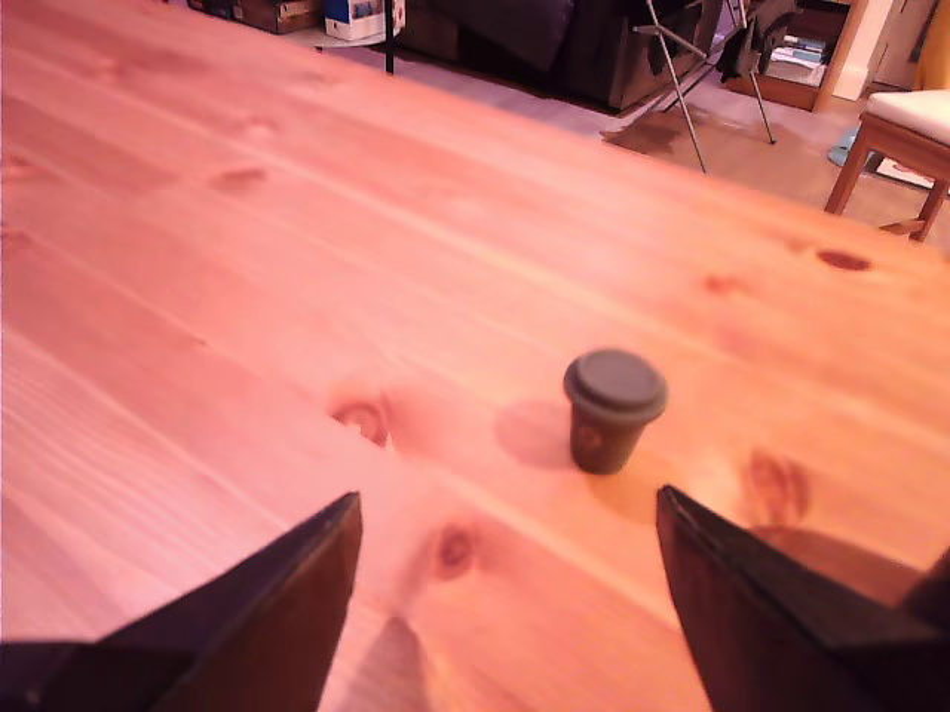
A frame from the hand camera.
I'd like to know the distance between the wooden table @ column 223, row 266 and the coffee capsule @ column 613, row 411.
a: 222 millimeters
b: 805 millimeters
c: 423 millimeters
a

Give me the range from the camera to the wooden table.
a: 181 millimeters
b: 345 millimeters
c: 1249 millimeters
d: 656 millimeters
b

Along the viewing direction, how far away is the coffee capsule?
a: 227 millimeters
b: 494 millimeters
a

